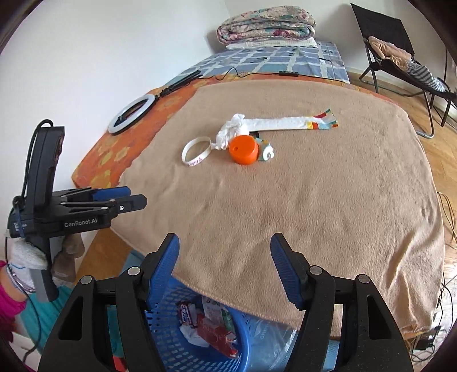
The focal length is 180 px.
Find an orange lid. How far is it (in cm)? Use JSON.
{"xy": [243, 147], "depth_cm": 26.2}
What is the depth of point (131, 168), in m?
0.36
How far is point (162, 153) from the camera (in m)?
0.36
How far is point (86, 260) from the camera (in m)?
0.63
